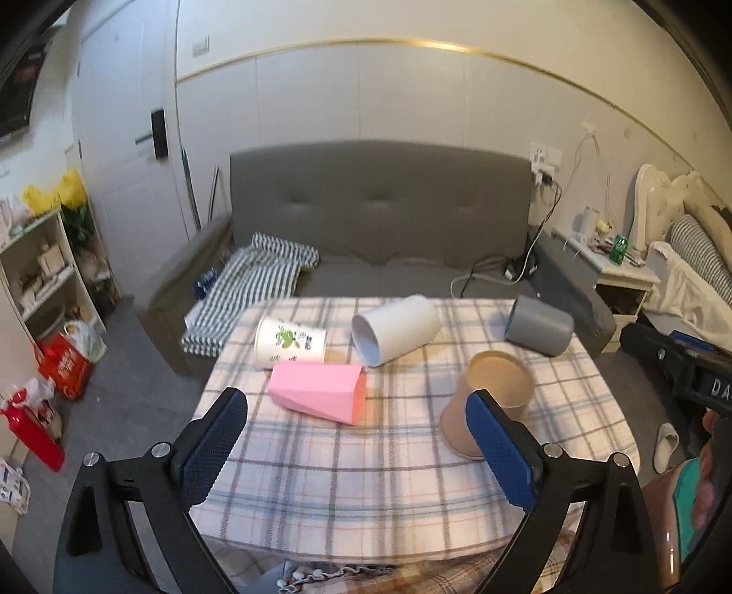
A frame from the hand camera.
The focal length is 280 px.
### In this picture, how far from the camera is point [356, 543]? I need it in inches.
The depth is 7.3 in.

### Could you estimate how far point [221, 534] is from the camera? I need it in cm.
About 18.0 cm from the camera.

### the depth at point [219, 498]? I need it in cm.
I'd say 21.1 cm.

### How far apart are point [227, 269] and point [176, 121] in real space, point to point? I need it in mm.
Close to 805 mm.

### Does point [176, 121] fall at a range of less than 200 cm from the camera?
yes

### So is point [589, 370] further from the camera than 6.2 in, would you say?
yes

